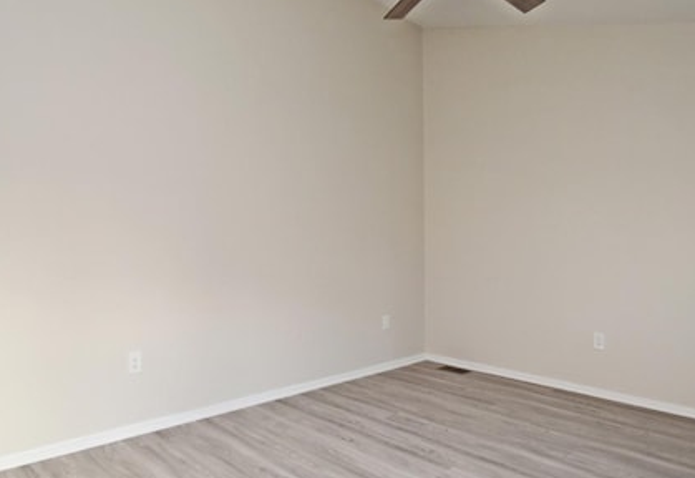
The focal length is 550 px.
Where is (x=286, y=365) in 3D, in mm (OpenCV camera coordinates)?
(-434, 897, 3939)

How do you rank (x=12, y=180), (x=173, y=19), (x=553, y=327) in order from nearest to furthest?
(x=12, y=180)
(x=173, y=19)
(x=553, y=327)

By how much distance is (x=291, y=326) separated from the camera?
156 inches

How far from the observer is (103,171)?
9.86ft

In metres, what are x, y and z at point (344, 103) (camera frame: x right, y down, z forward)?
(-0.03, -1.08, 4.33)

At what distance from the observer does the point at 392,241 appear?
4.72m

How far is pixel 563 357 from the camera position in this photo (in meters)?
4.12

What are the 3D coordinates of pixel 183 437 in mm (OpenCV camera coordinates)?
(-915, 1101, 3115)

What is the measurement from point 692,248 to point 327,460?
2637 mm

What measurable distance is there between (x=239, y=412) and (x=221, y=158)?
1626mm

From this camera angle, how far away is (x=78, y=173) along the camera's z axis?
9.56ft

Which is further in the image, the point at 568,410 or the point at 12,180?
the point at 568,410

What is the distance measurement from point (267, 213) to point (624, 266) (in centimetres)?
251

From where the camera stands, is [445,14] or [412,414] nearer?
[412,414]

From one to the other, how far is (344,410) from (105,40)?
104 inches

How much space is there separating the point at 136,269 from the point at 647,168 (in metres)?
3.34

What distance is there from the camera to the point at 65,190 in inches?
113

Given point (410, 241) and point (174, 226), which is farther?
point (410, 241)

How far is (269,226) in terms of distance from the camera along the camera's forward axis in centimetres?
382

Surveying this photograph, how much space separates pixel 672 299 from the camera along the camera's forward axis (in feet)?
11.8

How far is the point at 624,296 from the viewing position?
3.81 metres

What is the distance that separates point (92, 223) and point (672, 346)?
12.0 feet

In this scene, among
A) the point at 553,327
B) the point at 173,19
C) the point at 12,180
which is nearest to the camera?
the point at 12,180
